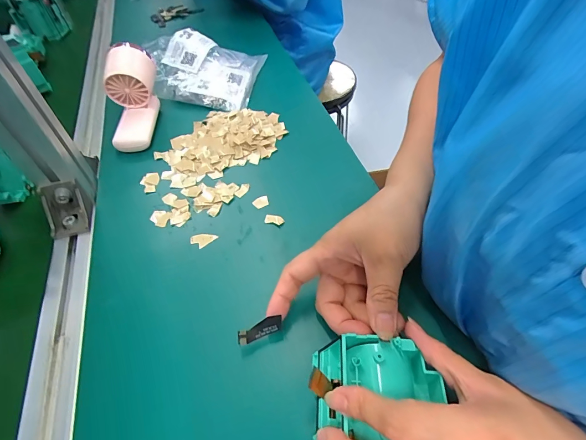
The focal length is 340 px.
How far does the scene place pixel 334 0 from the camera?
778mm

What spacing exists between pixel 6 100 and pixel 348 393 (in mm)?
345

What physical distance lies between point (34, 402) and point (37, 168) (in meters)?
0.21

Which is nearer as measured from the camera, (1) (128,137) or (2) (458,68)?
(2) (458,68)

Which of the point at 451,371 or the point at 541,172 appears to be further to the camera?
the point at 451,371

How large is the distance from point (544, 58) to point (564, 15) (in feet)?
0.06

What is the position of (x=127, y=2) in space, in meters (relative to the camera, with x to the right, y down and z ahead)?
(-0.358, -0.471, 0.739)

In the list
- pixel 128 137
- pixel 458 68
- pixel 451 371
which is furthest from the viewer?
pixel 128 137

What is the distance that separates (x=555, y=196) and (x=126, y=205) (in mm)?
365

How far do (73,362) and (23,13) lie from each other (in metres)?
0.71

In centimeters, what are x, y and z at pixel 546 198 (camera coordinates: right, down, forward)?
(11.8, -1.0, 15.9)

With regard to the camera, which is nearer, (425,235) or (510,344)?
(510,344)

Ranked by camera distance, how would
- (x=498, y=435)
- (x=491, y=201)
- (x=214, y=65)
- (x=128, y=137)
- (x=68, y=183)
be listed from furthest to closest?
(x=214, y=65) → (x=128, y=137) → (x=68, y=183) → (x=491, y=201) → (x=498, y=435)

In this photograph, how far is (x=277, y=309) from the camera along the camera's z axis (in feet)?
0.86

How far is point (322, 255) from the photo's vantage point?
25.7 cm

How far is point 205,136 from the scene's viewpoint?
1.415 ft

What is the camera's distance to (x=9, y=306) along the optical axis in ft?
1.08

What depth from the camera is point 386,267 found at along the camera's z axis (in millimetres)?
239

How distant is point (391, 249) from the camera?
23.9cm

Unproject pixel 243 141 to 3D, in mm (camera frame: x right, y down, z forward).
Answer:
(-61, -97, 420)

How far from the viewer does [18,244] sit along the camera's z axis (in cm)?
35.5

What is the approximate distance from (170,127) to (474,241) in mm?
401

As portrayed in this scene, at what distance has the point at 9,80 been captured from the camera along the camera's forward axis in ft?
0.90
